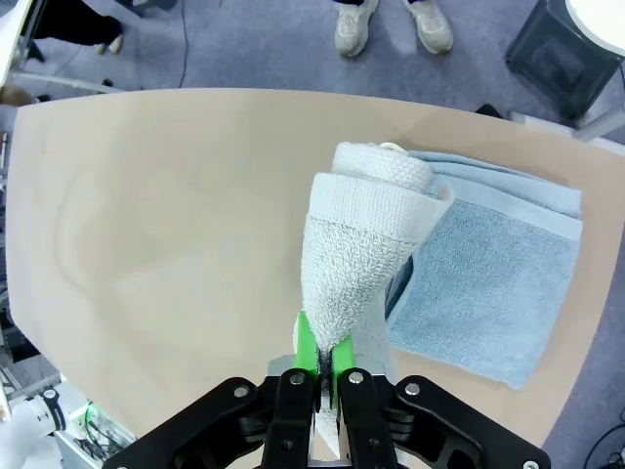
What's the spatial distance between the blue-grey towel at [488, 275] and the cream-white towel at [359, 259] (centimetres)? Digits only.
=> 21.7
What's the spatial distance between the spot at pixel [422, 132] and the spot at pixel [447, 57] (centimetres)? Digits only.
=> 100.0
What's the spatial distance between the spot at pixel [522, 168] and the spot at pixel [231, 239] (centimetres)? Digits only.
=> 32.0
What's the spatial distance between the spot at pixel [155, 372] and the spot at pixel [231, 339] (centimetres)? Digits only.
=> 17.7
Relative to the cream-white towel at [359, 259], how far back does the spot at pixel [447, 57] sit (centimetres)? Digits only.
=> 95.3
